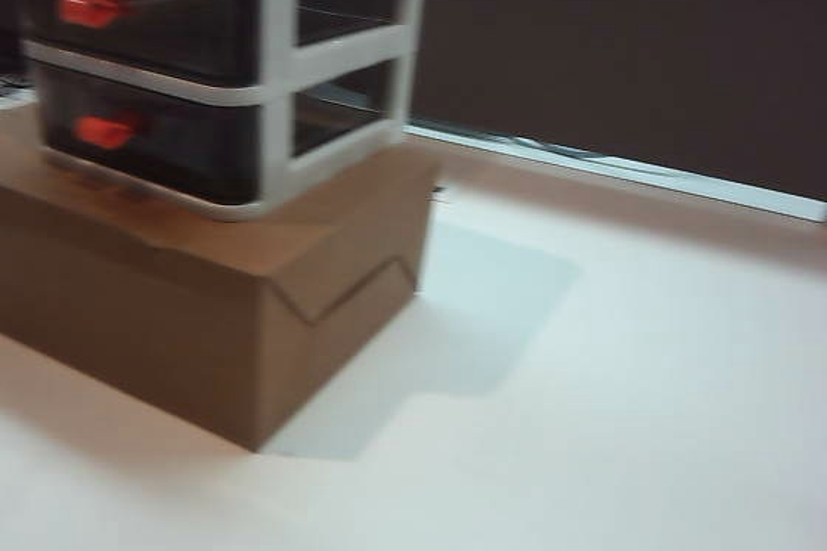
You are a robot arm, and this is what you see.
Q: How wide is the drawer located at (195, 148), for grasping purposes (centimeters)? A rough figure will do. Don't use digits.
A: Four centimetres
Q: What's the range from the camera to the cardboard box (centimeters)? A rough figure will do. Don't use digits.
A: Twenty-seven centimetres
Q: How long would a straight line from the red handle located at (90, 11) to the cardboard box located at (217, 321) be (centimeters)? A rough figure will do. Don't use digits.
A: Thirteen centimetres
